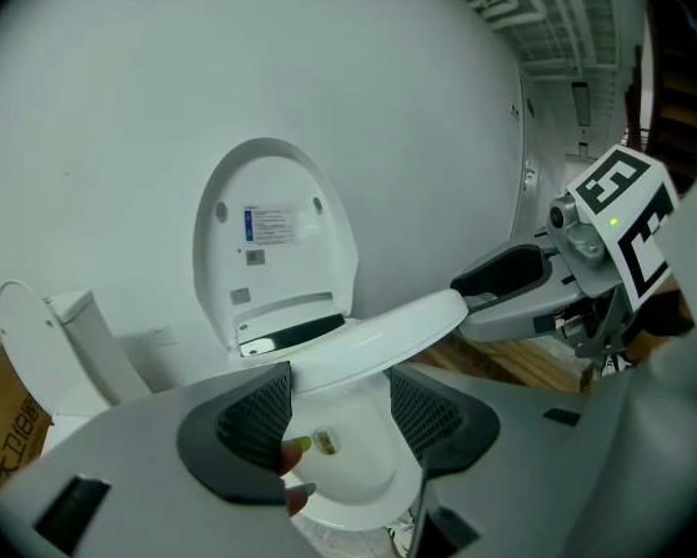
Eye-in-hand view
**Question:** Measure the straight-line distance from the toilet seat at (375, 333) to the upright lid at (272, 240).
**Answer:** 18.2 inches.

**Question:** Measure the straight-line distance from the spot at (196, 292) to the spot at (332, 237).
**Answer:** 15.5 inches.

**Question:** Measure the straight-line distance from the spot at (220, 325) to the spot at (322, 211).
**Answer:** 16.9 inches.

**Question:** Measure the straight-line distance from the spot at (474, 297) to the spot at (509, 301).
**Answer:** 2.8 inches.

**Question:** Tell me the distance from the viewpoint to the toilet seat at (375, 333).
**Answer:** 4.0 inches.

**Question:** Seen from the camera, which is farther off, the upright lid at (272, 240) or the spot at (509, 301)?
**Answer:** The upright lid at (272, 240).

